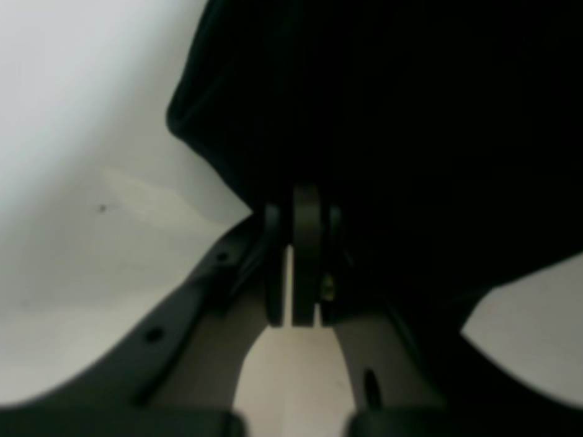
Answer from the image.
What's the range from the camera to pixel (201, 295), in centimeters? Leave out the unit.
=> 6.9
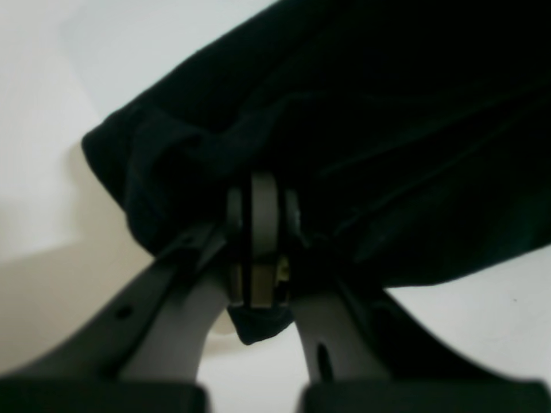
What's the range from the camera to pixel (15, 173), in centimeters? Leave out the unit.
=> 11.6
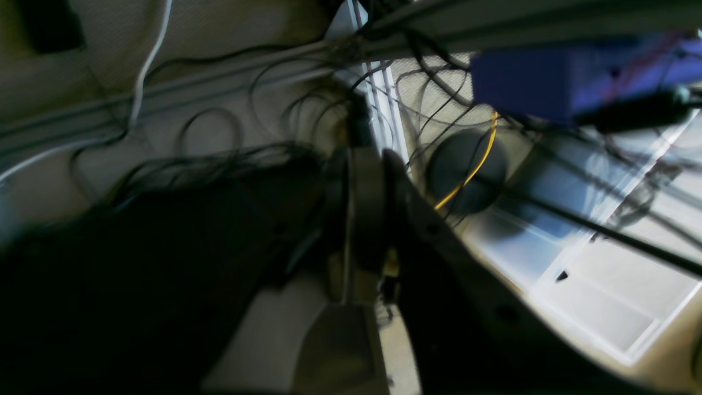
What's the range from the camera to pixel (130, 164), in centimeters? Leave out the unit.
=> 35.4
